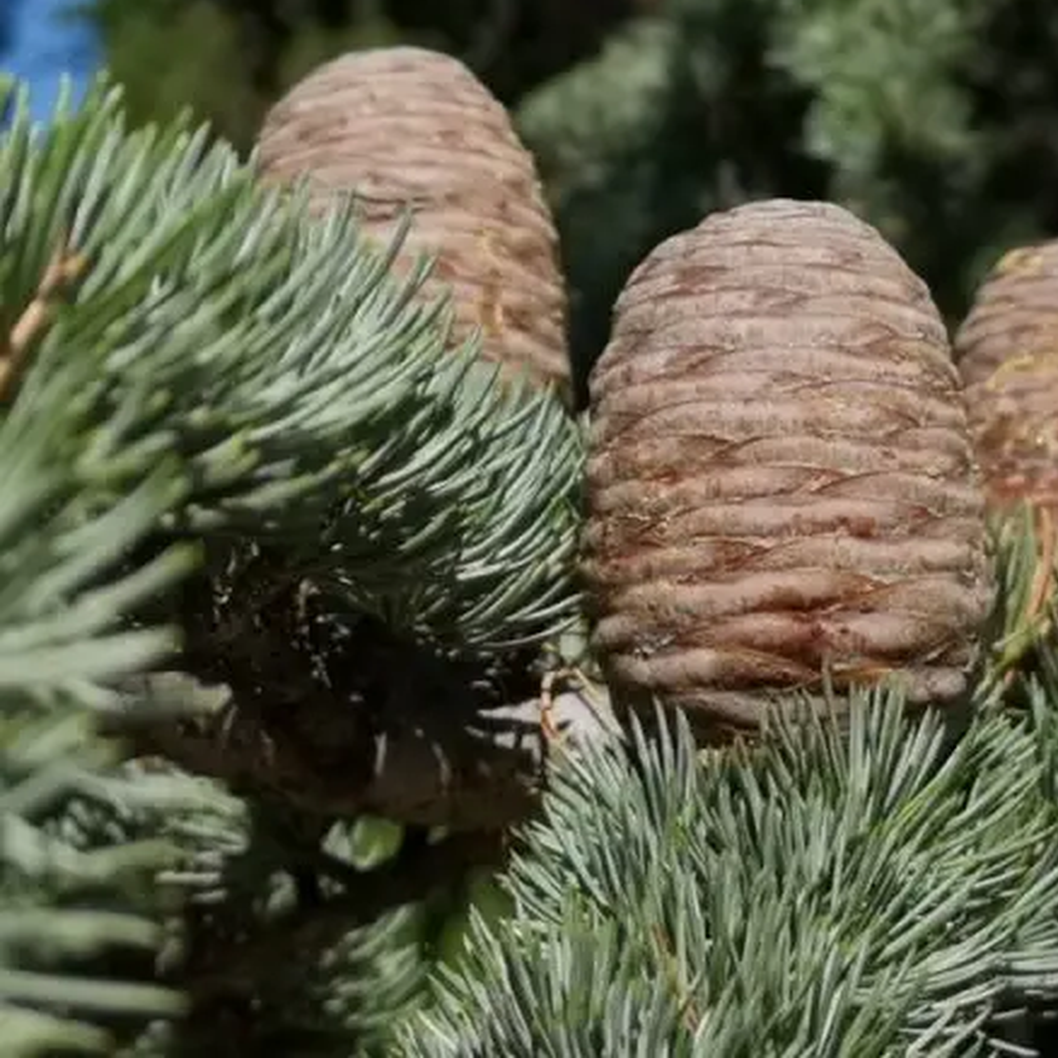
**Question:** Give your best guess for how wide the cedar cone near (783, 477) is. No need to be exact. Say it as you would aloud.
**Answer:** Five centimetres

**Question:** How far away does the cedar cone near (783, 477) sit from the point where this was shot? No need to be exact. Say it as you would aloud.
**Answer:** Forty-one centimetres

